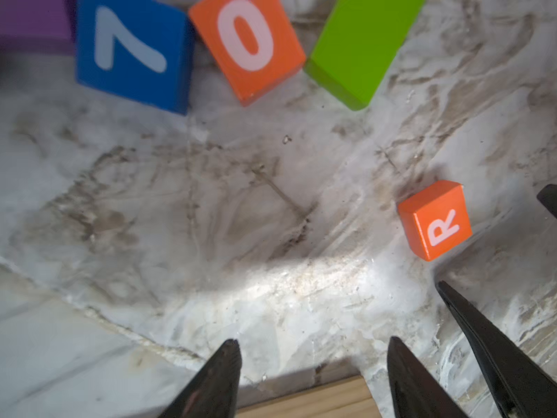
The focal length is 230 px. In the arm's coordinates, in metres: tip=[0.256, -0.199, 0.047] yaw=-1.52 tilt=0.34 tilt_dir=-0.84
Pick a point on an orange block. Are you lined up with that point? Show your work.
Orange block: pixel (432, 212)
Spot straight below the gripper: (296, 295)
Offset right in the image ≈ 0.067 m
Offset up in the image ≈ 0.044 m
Image right, in the arm's axes = (cos(yaw), sin(yaw)) = (cos(-1.52), sin(-1.52)) = (0.051, -0.999)
Image up, in the arm's axes = (-sin(yaw), cos(yaw)) = (0.999, 0.051)
Move = offset right * image right + offset up * image up = 0.067 * (0.051, -0.999) + 0.044 * (0.999, 0.051) = (0.047, -0.065) m
Goal = tip + move = (0.256, -0.199) + (0.047, -0.065) = (0.303, -0.264) m
Distance to move = sqrt(0.047^2 + (-0.065)^2) = 0.080 m
Lined up (within 0.02 m)? 0.080 >= 0.02, so no
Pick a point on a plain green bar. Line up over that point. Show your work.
Plain green bar: pixel (367, 26)
Spot straight below the gripper: (296, 295)
Offset right in the image ≈ 0.027 m
Offset up in the image ≈ 0.116 m
Image right, in the arm's axes = (cos(yaw), sin(yaw)) = (cos(-1.52), sin(-1.52)) = (0.051, -0.999)
Image up, in the arm's axes = (-sin(yaw), cos(yaw)) = (0.999, 0.051)
Move = offset right * image right + offset up * image up = 0.027 * (0.051, -0.999) + 0.116 * (0.999, 0.051) = (0.117, -0.021) m
Goal = tip + move = (0.256, -0.199) + (0.117, -0.021) = (0.373, -0.220) m
Distance to move = sqrt(0.117^2 + (-0.021)^2) = 0.119 m
Lined up already (within 0.02 m)? 0.119 >= 0.02, so no
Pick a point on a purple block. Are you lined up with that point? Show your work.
Purple block: pixel (40, 21)
Spot straight below the gripper: (296, 295)
Offset right in the image ≈ -0.077 m
Offset up in the image ≈ 0.108 m
Image right, in the arm's axes = (cos(yaw), sin(yaw)) = (cos(-1.52), sin(-1.52)) = (0.051, -0.999)
Image up, in the arm's axes = (-sin(yaw), cos(yaw)) = (0.999, 0.051)
Move = offset right * image right + offset up * image up = -0.077 * (0.051, -0.999) + 0.108 * (0.999, 0.051) = (0.104, 0.082) m
Goal = tip + move = (0.256, -0.199) + (0.104, 0.082) = (0.360, -0.117) m
Distance to move = sqrt(0.104^2 + 0.082^2) = 0.132 m
Lined up (within 0.02 m)? 0.132 >= 0.02, so no
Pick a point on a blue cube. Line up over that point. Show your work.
Blue cube: pixel (135, 37)
Spot straight below the gripper: (296, 295)
Offset right in the image ≈ -0.053 m
Offset up in the image ≈ 0.106 m
Image right, in the arm's axes = (cos(yaw), sin(yaw)) = (cos(-1.52), sin(-1.52)) = (0.051, -0.999)
Image up, in the arm's axes = (-sin(yaw), cos(yaw)) = (0.999, 0.051)
Move = offset right * image right + offset up * image up = -0.053 * (0.051, -0.999) + 0.106 * (0.999, 0.051) = (0.103, 0.058) m
Goal = tip + move = (0.256, -0.199) + (0.103, 0.058) = (0.359, -0.141) m
Distance to move = sqrt(0.103^2 + 0.058^2) = 0.118 m
Lined up already (within 0.02 m)? 0.118 >= 0.02, so no
